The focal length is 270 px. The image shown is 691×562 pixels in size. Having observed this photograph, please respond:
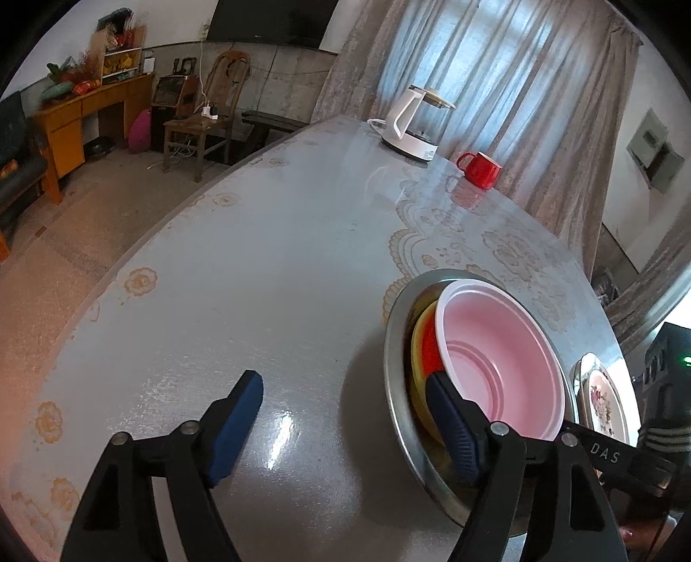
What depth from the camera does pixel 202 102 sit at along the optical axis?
4.711 feet

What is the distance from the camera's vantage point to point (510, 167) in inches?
54.91

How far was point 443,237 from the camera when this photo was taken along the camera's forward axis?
1.054ft

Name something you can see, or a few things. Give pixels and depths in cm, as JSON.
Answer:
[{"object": "pink bowl", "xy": [501, 359], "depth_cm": 16.9}, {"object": "red mug", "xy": [482, 169], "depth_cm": 57.2}, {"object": "steel basin", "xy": [395, 346], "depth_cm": 12.4}, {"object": "white kettle", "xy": [410, 126], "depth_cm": 48.7}]

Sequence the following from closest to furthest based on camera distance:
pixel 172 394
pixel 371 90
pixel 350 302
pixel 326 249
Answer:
1. pixel 172 394
2. pixel 350 302
3. pixel 326 249
4. pixel 371 90

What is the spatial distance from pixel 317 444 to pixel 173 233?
19.1cm

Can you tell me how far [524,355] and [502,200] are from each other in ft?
2.184

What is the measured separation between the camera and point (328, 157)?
371 millimetres

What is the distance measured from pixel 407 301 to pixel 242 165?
0.268 m

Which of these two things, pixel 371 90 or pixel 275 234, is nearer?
pixel 275 234

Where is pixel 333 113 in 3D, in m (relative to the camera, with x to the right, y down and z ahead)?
(-0.070, -1.281, 1.479)

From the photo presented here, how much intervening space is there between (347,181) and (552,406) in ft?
1.101

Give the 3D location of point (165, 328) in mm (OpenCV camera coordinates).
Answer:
(-109, 17, 135)

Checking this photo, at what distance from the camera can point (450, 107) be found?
440 millimetres

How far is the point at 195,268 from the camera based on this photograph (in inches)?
6.67

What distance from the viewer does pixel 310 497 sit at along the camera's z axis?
106 mm

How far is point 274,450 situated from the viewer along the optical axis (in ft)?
0.387

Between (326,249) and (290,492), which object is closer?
(290,492)
